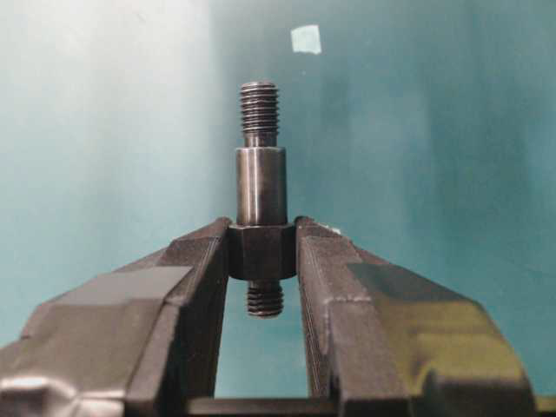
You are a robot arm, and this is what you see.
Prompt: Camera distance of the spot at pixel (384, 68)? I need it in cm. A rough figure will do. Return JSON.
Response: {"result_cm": 24}

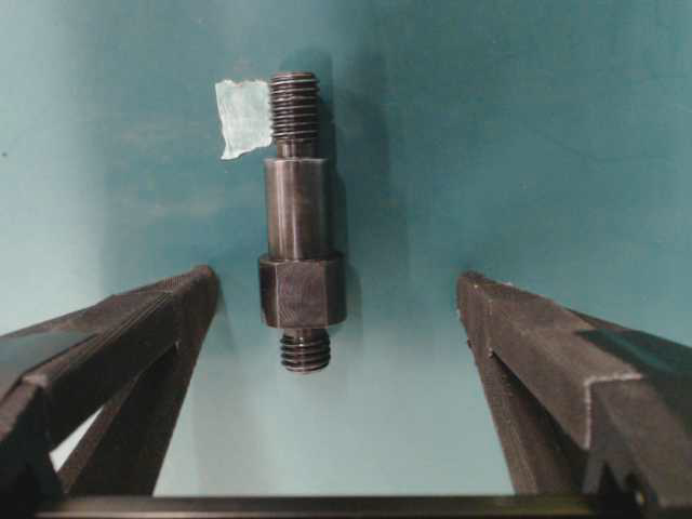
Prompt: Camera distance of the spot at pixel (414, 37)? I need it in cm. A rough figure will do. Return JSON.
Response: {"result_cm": 15}

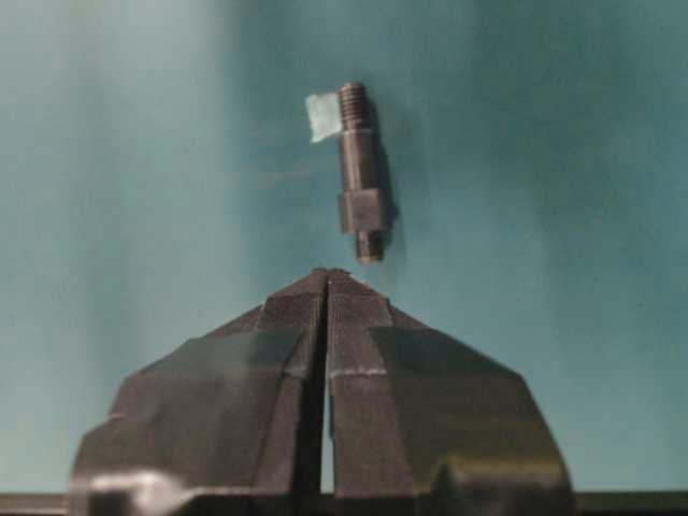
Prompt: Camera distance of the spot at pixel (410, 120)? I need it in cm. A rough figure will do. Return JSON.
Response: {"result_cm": 26}

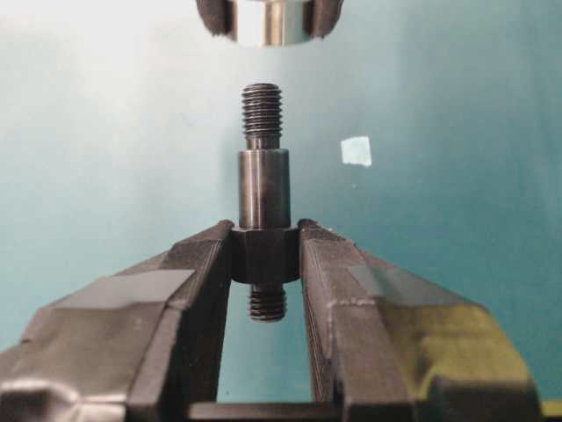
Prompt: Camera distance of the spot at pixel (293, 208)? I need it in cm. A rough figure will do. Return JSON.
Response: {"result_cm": 23}

